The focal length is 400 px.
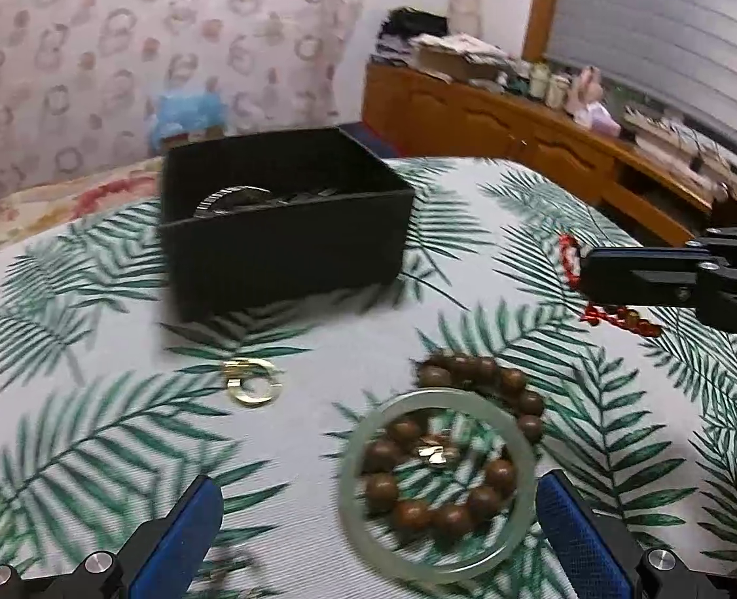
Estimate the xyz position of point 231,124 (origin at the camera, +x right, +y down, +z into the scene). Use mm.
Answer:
(-703, -929, 1875)

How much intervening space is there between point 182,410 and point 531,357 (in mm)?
171

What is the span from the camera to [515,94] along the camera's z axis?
62.10 inches

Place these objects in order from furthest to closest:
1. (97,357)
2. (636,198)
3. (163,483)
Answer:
(636,198), (97,357), (163,483)

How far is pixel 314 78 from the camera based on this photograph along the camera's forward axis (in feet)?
6.326

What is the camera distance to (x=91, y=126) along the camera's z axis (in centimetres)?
146.9

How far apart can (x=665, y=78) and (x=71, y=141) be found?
2607mm

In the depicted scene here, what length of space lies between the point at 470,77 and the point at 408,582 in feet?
6.010

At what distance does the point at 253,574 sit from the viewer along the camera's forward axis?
4.11 inches

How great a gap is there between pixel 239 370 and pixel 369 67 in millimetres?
2324

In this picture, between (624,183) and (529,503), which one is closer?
(529,503)

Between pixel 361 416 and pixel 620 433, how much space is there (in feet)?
0.423

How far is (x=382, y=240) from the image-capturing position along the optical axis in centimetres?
21.1

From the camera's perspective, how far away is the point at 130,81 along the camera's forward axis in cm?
146.9

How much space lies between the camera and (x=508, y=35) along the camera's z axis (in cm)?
166.4

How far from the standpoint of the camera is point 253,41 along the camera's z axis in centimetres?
167.0

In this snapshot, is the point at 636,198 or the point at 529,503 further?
the point at 636,198

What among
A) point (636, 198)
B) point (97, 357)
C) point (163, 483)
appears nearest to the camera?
point (163, 483)

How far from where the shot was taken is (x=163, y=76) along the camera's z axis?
1.555 m

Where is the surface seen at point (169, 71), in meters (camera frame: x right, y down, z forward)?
(-0.952, -1.151, 1.557)

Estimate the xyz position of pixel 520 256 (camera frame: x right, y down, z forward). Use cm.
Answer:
(10.9, -3.3, 27.7)

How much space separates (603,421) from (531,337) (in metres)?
0.062

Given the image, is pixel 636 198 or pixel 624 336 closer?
pixel 624 336
